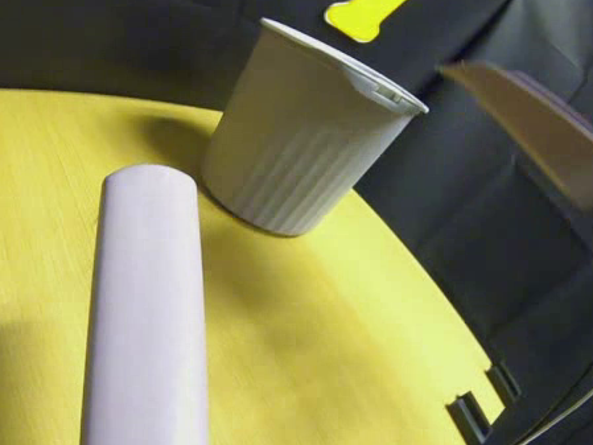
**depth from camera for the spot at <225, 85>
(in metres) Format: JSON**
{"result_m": 0.759}

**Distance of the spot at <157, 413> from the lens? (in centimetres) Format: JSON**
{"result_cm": 9.5}

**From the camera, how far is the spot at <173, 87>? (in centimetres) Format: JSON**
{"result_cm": 70.6}

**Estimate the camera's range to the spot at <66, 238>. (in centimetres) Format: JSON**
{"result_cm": 35.0}

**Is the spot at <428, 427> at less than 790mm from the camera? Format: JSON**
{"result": true}

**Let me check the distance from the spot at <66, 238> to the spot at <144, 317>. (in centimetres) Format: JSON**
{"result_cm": 29.1}

